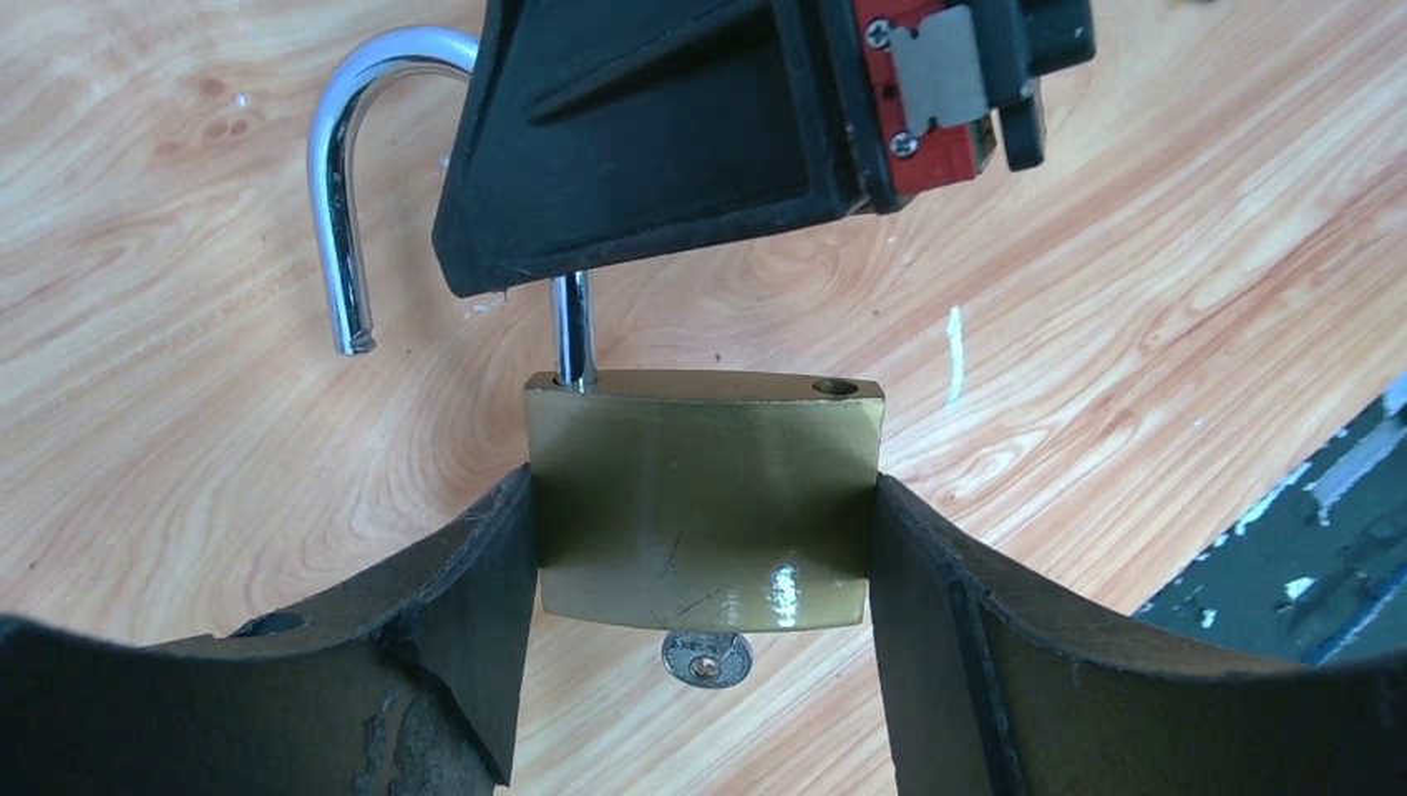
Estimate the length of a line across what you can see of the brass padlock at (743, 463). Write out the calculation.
Real size ≈ 6.5 cm
Opposite edges: (529, 443), (874, 476)
Size in the image = sqrt((874 - 529)^2 + (476 - 443)^2) = 347 px
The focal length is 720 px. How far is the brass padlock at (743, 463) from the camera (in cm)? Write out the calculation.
Depth = focal length * real size / size in the image = 720 * 6.5 / 347 = 13.5 cm
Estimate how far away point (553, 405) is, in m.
0.133
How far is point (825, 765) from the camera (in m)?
0.216
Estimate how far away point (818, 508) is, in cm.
13.6
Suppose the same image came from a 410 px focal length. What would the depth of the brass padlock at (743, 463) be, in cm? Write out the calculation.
Depth = focal length * real size / size in the image = 410 * 6.5 / 347 = 7.7 cm
